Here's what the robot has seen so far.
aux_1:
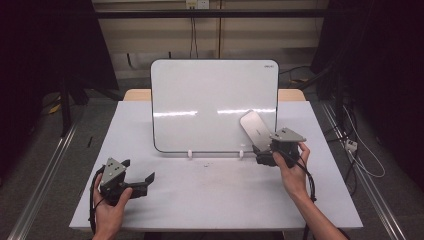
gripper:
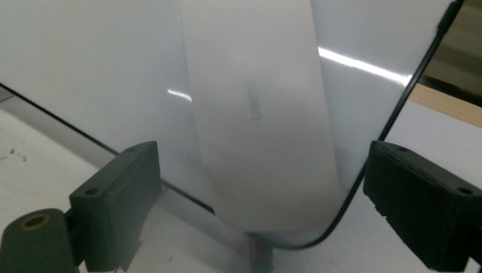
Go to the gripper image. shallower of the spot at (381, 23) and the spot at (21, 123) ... the spot at (381, 23)
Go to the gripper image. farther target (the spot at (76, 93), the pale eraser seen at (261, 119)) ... the spot at (76, 93)
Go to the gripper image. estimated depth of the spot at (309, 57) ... 0.11m
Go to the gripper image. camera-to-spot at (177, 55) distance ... 0.15m
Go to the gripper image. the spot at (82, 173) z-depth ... 0.18m
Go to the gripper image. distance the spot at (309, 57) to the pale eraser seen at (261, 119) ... 0.04m
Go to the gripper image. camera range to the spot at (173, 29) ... 0.15m
